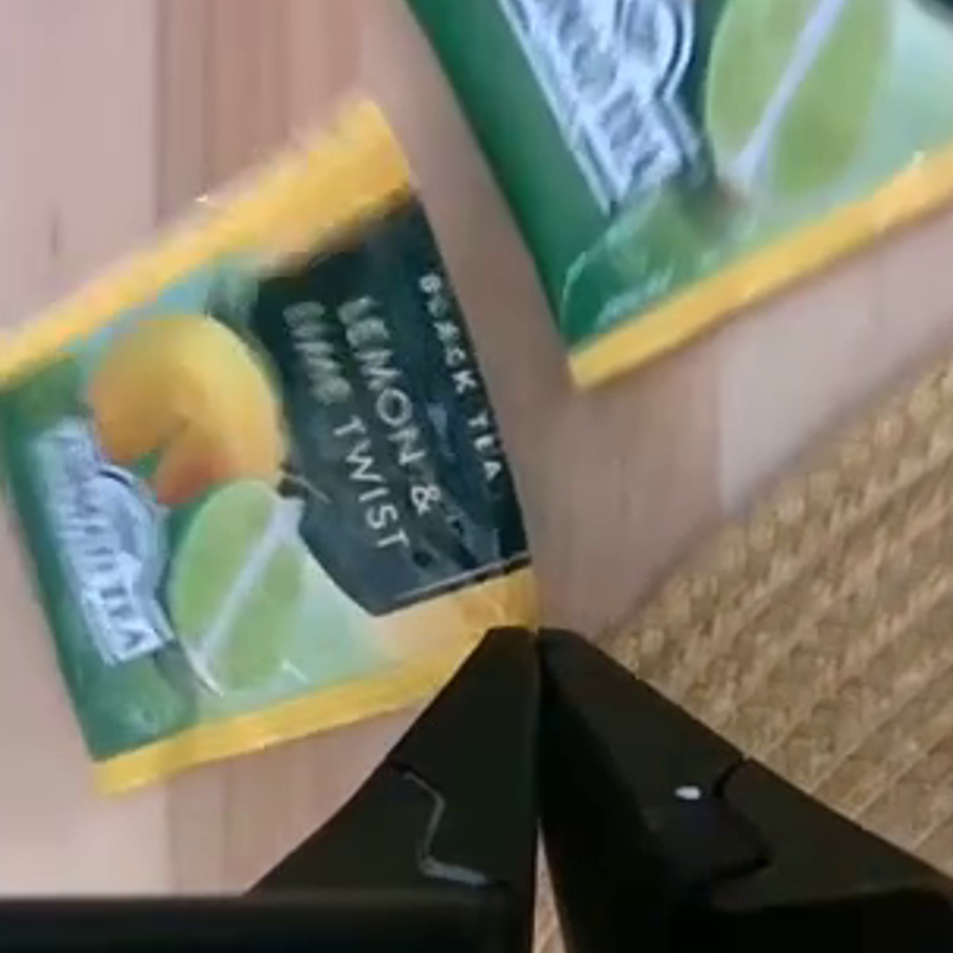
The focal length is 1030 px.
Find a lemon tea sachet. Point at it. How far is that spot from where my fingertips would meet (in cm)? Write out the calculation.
Where the fingertips would meet: at (550, 688), depth ≈ 10.9 cm
Lemon tea sachet: at (240, 416), depth ≈ 13.4 cm
Ahead = object depth - fingertip depth = 13.4 - 10.9 = 2.5 cm
Right of the fingertips ≈ -3.8 cm
Down from the fingertips ≈ -3.1 cm
Distance = √(ahead² + right² + down²) = √(2.5² + (-3.8)² + (-3.1)²) = 5.5 cm
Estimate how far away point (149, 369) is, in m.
0.141
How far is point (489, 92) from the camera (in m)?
0.120
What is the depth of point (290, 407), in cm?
13.0
